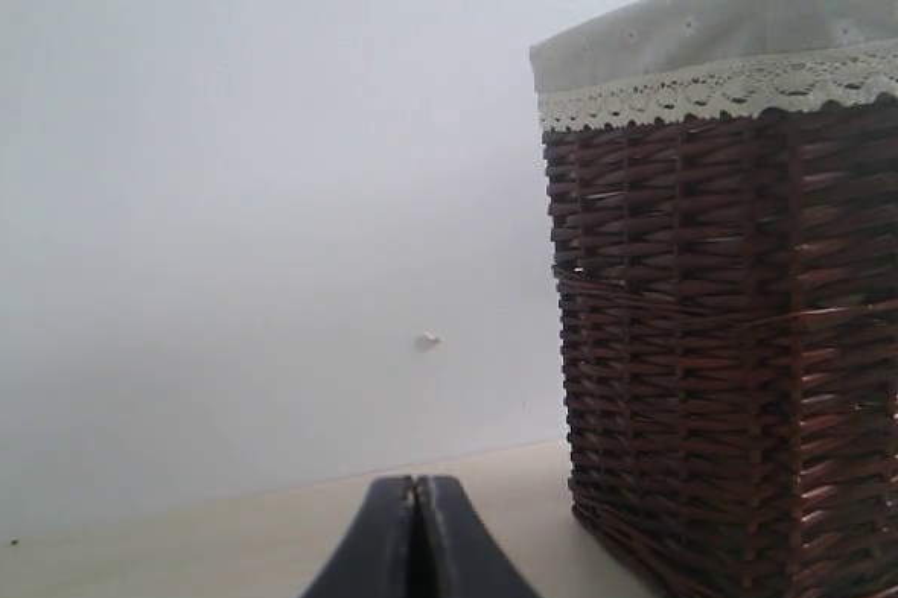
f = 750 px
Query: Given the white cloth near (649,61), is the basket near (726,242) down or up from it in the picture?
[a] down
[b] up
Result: [a]
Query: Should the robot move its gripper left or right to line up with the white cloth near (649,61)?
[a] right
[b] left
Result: [a]
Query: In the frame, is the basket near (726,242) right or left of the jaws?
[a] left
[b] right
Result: [b]
